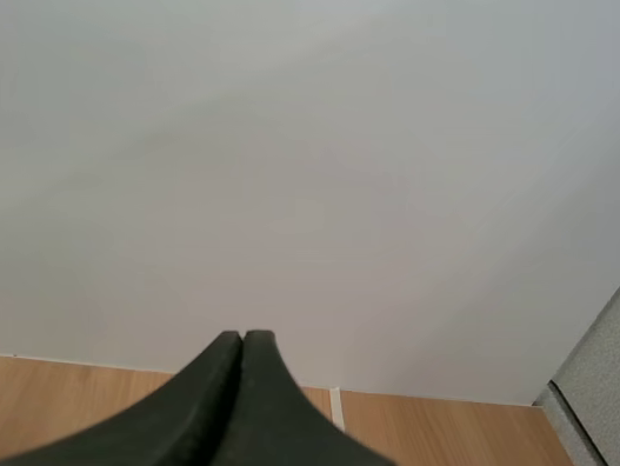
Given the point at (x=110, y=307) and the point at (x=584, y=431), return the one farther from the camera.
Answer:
The point at (x=584, y=431)
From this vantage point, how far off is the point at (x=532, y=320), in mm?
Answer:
503 mm
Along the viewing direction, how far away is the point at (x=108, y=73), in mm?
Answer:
325 mm
